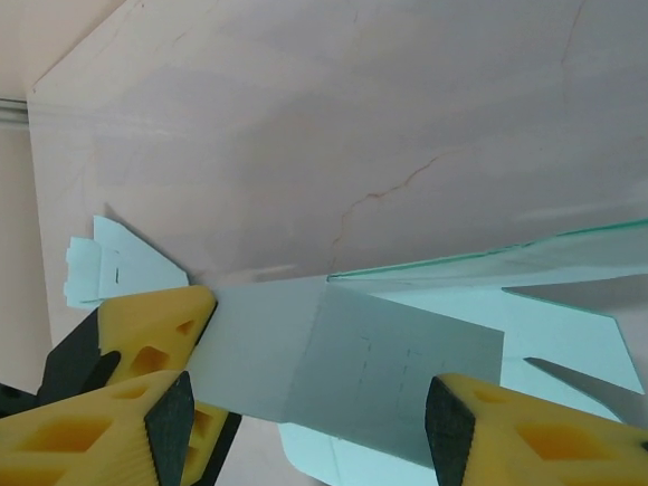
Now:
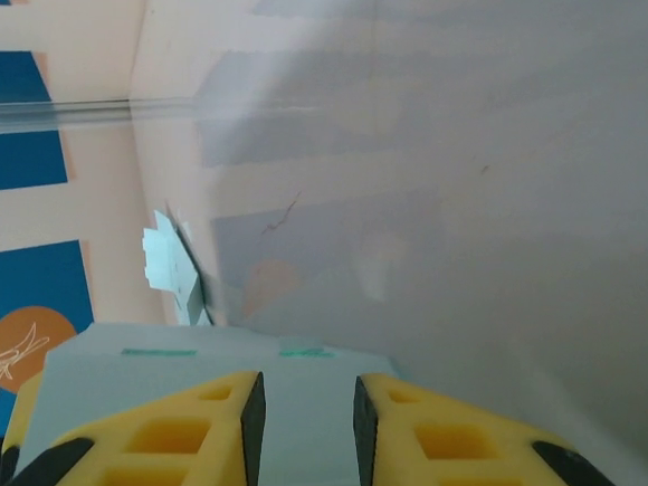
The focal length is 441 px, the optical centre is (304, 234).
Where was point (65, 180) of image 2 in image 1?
out of view
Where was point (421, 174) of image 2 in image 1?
[619, 119]
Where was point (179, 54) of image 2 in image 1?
[206, 46]
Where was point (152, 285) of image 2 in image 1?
[70, 303]
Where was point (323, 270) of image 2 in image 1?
[467, 213]
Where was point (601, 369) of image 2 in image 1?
out of view
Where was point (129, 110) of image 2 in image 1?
[25, 113]
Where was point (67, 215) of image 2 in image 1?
out of view
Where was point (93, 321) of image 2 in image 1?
out of view
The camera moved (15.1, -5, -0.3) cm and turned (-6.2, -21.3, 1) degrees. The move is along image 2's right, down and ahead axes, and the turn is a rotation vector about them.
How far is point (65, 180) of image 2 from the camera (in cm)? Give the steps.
In image 1: out of view, so can't triangulate
Estimated depth ~ 81.3 cm
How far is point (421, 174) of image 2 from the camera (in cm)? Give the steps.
In image 1: (619, 119)
Lens distortion: small
Corrected for the turn = (619, 119) rotated by (6.2, 21.3, -1) degrees = (1005, -18)
Shift in x = 1005 - 421 = 584 px
Pixels from centre = 1005 - 304 = 701 px
Depth = (focal length * move right - pixels from centre * move ahead) / shift = (441 * 15.1 - 701 * (-0.3)) / 584 = (6659.1 - (-210.3)) / 584 = 6869.4 / 584 = 11.8 cm
